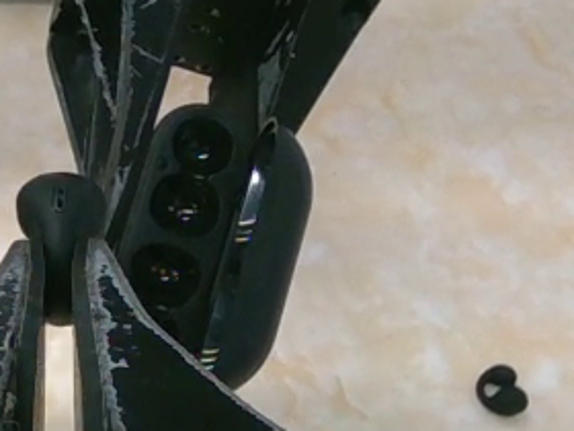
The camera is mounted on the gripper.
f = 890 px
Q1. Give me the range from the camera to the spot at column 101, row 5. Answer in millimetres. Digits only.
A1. 233

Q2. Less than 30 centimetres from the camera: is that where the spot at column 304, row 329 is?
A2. No.

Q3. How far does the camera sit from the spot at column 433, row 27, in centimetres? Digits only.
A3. 69.5

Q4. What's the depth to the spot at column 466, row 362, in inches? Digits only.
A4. 20.2

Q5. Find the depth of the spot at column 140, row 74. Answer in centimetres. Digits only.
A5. 20.7

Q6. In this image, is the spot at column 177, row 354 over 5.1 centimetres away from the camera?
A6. Yes.

